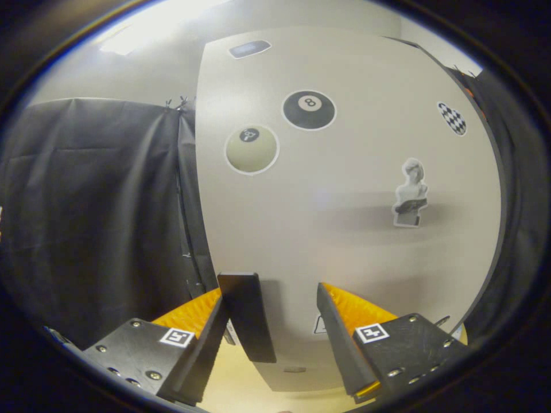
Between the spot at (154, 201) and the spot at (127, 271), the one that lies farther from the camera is the spot at (154, 201).
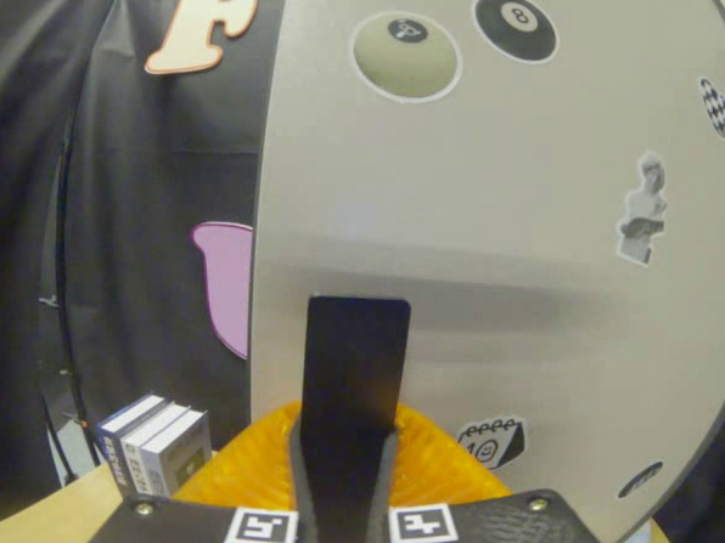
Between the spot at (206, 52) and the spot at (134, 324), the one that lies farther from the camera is the spot at (134, 324).
